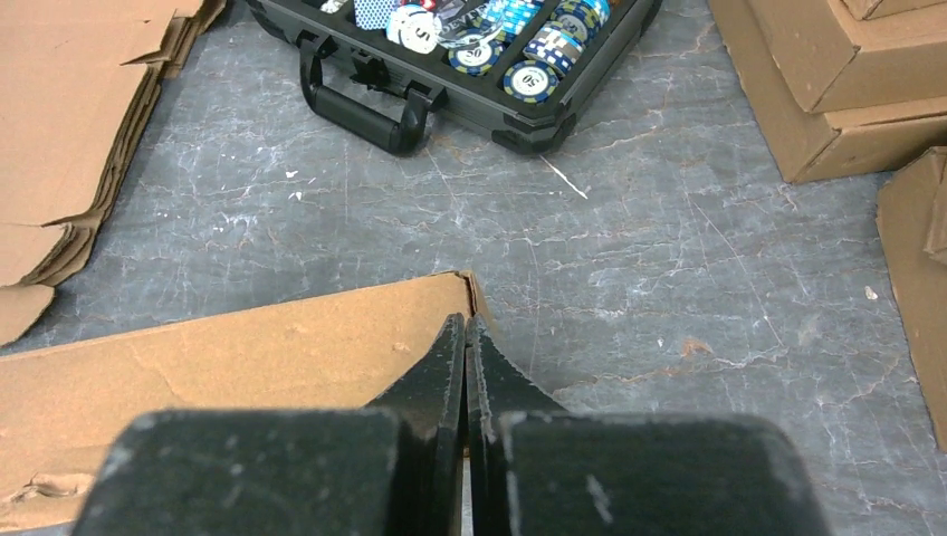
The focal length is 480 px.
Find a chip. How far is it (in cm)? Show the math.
Location: (531, 80)
Opposite edges: (508, 69), (552, 91)
Span in pixels = √((552 − 508)² + (91 − 69)²) = 49 px
Actual span ≈ 3.8 cm
Distance from the camera = focal length × actual span ÷ span in pixels = 480 × 3.8 ÷ 49 = 37.2 cm
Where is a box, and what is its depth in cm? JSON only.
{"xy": [857, 64], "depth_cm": 27.1}
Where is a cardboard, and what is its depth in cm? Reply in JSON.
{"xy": [912, 214], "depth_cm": 30.9}
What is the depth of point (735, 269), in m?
0.34
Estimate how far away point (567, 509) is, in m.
0.03
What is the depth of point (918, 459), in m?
0.28
